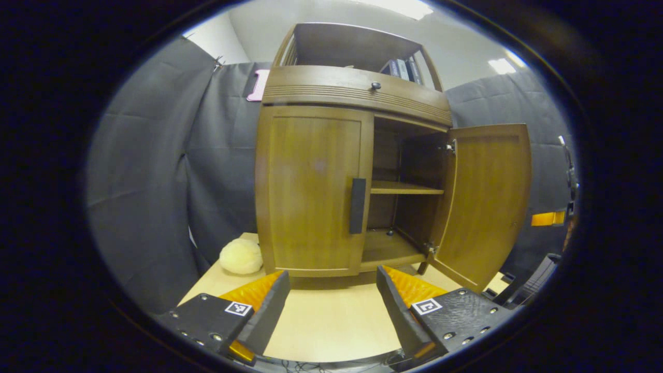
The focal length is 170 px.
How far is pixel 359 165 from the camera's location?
16.33 inches

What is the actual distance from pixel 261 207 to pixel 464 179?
0.593 m

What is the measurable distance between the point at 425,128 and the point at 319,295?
74.3cm

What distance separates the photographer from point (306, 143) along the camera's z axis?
0.390 m

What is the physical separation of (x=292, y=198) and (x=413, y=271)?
2.058 ft

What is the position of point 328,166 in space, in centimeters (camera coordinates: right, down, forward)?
(-0.4, -6.5, 40.5)

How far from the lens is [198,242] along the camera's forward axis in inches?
31.82

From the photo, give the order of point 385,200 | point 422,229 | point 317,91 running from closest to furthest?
point 317,91, point 422,229, point 385,200

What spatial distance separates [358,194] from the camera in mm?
398

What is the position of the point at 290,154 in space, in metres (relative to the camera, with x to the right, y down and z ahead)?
(-0.095, -0.097, 0.388)

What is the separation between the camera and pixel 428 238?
0.546 metres

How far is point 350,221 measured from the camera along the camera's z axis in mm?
409

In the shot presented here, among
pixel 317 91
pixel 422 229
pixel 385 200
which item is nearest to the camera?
pixel 317 91

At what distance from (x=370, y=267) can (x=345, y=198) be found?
0.303 metres

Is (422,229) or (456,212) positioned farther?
(422,229)

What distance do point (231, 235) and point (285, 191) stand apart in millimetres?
846

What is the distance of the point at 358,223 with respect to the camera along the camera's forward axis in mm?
410

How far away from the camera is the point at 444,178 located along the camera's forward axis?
474 mm

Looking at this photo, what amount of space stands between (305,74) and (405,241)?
833 millimetres

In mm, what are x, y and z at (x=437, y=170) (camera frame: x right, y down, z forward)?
(397, -77, 516)

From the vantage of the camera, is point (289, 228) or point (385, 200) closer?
point (289, 228)

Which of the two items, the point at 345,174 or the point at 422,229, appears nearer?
the point at 345,174

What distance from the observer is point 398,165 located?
82.7 centimetres
